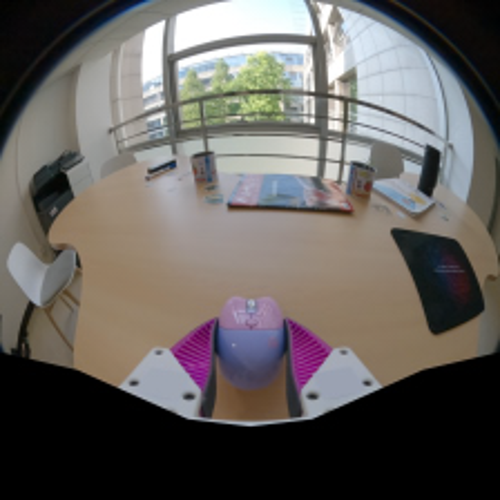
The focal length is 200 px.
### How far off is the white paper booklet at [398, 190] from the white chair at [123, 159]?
71.2 inches

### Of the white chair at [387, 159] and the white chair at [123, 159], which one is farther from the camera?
the white chair at [123, 159]

